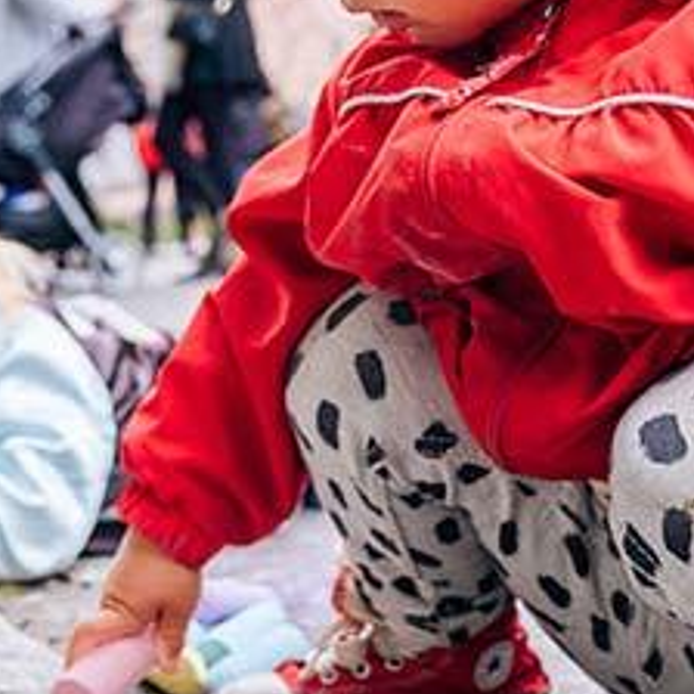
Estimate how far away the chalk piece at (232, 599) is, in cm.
211.9
